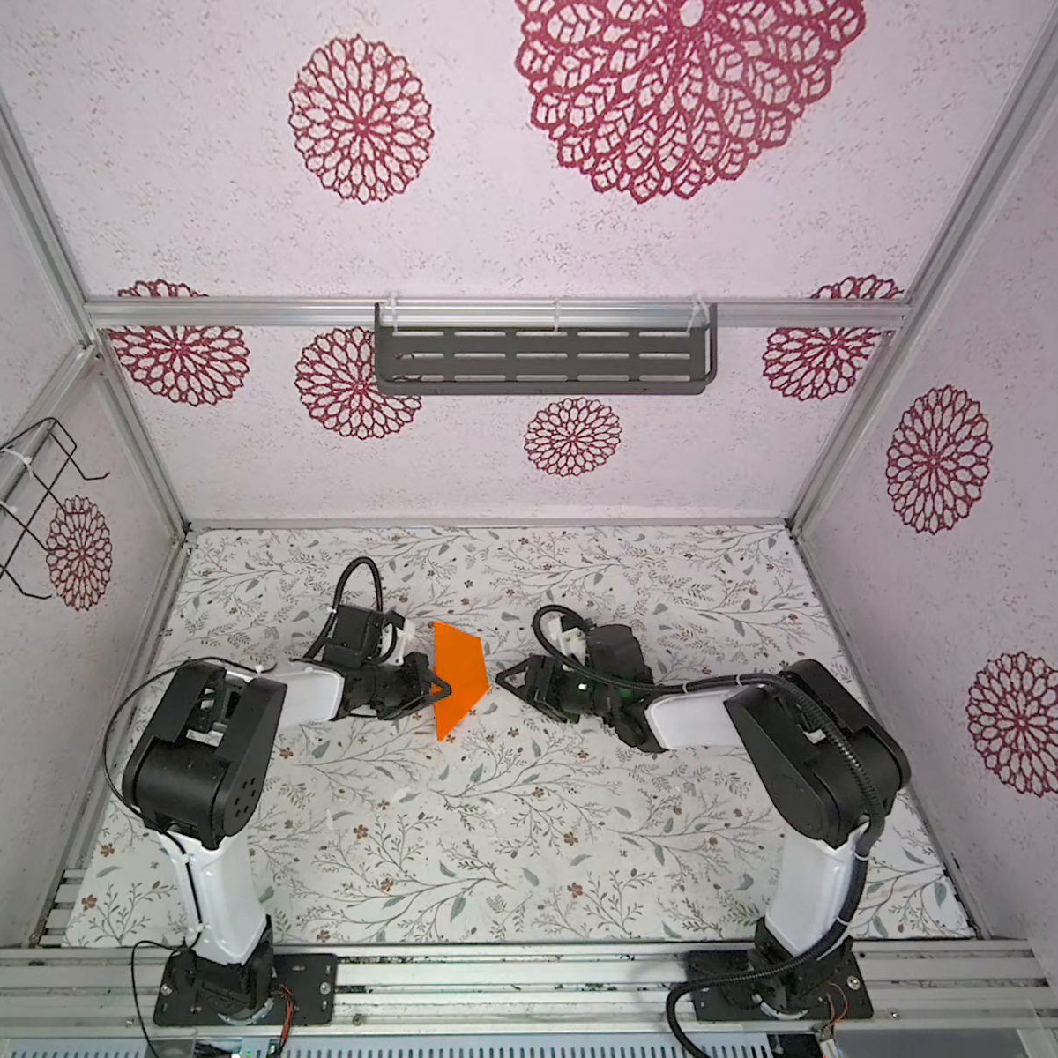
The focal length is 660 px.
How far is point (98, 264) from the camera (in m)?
0.91
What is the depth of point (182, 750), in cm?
52.5
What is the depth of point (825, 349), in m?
1.02
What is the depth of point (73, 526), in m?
0.96
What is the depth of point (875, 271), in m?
0.93
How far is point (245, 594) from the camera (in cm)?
114.0
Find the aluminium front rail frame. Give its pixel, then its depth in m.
(21, 989), 0.765 m
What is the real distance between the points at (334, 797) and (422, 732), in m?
0.16
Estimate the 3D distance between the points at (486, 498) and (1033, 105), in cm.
87.9
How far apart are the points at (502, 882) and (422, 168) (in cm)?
90.5
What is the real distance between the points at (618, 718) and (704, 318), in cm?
58.4
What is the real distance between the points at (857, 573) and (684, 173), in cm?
70.1
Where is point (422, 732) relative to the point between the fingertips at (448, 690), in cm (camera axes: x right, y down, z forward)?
-3.8, 6.2, 0.1
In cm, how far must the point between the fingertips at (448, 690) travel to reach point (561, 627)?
19.2
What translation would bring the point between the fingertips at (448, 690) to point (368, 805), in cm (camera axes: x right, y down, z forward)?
-10.8, 14.5, -7.6
